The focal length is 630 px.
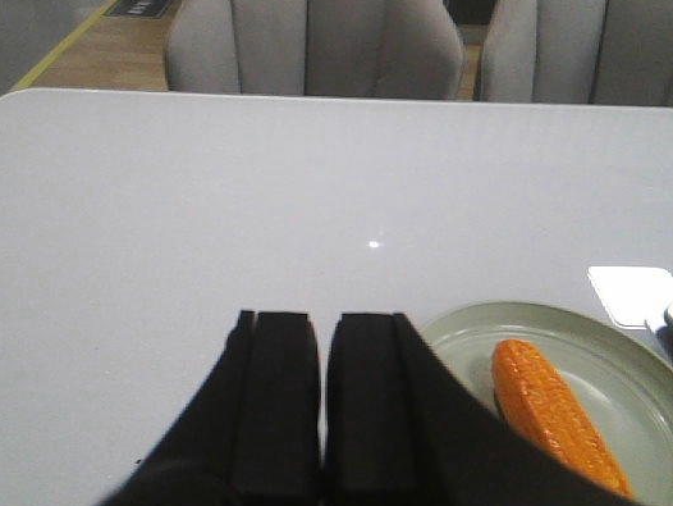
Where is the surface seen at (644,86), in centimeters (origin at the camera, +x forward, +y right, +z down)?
(112.5, 55.1, -29.9)

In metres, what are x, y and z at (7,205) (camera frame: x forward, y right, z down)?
(0.603, -0.318, -0.046)

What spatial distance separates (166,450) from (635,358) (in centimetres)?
44.7

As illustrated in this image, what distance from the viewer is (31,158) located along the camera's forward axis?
0.67 m

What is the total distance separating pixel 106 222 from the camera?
0.59 meters

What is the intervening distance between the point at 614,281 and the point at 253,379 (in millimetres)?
534

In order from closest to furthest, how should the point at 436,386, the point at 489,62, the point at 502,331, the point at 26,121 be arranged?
the point at 436,386, the point at 502,331, the point at 26,121, the point at 489,62

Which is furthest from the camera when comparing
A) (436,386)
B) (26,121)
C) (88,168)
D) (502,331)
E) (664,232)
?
(26,121)

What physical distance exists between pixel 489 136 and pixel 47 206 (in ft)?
1.68

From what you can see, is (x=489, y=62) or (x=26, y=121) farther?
(x=489, y=62)

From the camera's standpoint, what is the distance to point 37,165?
2.178ft

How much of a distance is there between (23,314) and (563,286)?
44.3cm

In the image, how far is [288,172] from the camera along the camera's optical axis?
0.68 meters

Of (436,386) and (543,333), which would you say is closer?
(436,386)

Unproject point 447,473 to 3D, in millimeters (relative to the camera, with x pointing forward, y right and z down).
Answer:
(70, 12, 23)

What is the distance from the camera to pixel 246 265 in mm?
553

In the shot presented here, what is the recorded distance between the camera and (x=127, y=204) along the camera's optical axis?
618 millimetres

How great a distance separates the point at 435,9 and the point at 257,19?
0.980ft

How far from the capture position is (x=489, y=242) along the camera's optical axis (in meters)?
0.60

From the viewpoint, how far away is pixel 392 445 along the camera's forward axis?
8.3cm

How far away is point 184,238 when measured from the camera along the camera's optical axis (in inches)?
22.85

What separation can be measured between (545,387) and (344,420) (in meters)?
0.34

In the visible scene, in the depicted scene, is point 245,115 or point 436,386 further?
point 245,115
